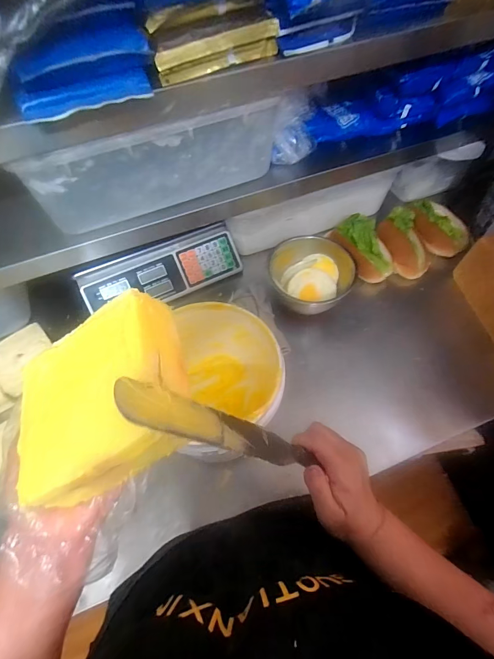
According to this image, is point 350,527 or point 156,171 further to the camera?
point 156,171

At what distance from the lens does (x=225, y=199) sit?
649 mm

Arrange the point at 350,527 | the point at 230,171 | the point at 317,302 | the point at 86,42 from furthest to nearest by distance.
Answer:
the point at 317,302
the point at 230,171
the point at 86,42
the point at 350,527

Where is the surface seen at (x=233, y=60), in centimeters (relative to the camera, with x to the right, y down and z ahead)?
(-1.8, -35.2, 45.2)

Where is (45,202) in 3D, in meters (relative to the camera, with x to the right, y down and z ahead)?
(-0.304, -0.192, 0.523)

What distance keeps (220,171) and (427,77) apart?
0.424m

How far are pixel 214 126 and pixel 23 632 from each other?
584 millimetres

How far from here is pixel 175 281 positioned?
2.421ft

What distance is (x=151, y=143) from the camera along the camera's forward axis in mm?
498

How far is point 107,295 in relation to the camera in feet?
2.275

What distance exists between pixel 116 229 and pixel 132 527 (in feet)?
1.626

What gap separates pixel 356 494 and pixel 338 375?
1.445ft

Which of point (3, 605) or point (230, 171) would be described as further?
point (230, 171)

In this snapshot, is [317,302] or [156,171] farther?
[317,302]

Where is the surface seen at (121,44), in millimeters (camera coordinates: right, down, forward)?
(-144, -328, 397)

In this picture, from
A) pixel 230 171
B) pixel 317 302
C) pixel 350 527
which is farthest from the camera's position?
pixel 317 302

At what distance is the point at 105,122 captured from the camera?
457 millimetres

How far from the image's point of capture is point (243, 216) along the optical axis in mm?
691

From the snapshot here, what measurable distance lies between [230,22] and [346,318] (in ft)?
1.798

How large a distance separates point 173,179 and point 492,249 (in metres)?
0.585

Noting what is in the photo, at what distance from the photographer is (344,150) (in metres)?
0.720

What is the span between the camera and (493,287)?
647 millimetres

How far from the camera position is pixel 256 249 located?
80.2cm
